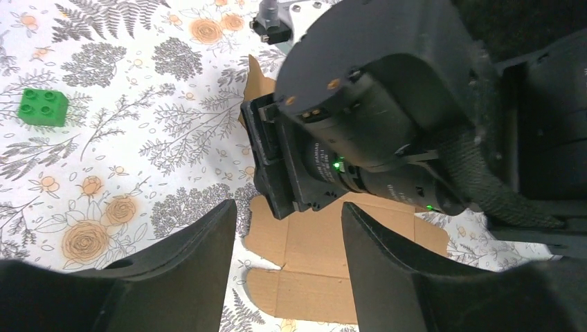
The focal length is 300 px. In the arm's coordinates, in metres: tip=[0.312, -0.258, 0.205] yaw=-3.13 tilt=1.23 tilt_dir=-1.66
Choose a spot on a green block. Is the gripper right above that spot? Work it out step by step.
Green block: pixel (43, 106)
Where the gripper would land: (243, 243)
Error right in the picture ≈ -0.211 m
Error up in the picture ≈ 0.124 m
Picture right, in the arm's axes = (cos(yaw), sin(yaw)) = (cos(-3.13), sin(-3.13)) = (-1.000, -0.012)
Picture up, in the arm's axes = (-sin(yaw), cos(yaw)) = (0.012, -1.000)
Move = error right × picture right + error up × picture up = -0.211 × (-1.000, -0.012) + 0.124 × (0.012, -1.000) = (0.212, -0.121) m
Goal = tip + move = (0.312, -0.258) + (0.212, -0.121) = (0.524, -0.379) m
Length of the move = √(0.212² + (-0.121)²) = 0.244 m
Lined up (within 0.02 m)? 0.244 ≥ 0.02, so no
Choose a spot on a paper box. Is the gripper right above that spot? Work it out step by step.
Paper box: pixel (311, 259)
Where the gripper would land: (243, 243)
Error right in the picture ≈ 0.079 m
Error up in the picture ≈ -0.016 m
Picture right, in the arm's axes = (cos(yaw), sin(yaw)) = (cos(-3.13), sin(-3.13)) = (-1.000, -0.012)
Picture up, in the arm's axes = (-sin(yaw), cos(yaw)) = (0.012, -1.000)
Move = error right × picture right + error up × picture up = 0.079 × (-1.000, -0.012) + (-0.016) × (0.012, -1.000) = (-0.079, 0.015) m
Goal = tip + move = (0.312, -0.258) + (-0.079, 0.015) = (0.233, -0.243) m
Length of the move = √((-0.079)² + 0.015²) = 0.080 m
Lined up (within 0.02 m)? 0.080 ≥ 0.02, so no
